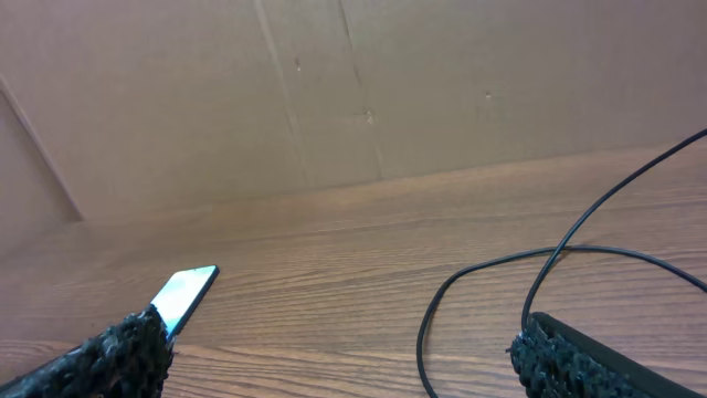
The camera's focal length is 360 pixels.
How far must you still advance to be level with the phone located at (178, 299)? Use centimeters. The axial distance from the jaws to the phone located at (178, 299) is 29.7 cm.
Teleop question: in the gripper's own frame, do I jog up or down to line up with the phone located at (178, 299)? To aim directly at the phone located at (178, 299), the end effector must shift, in its own frame, down.
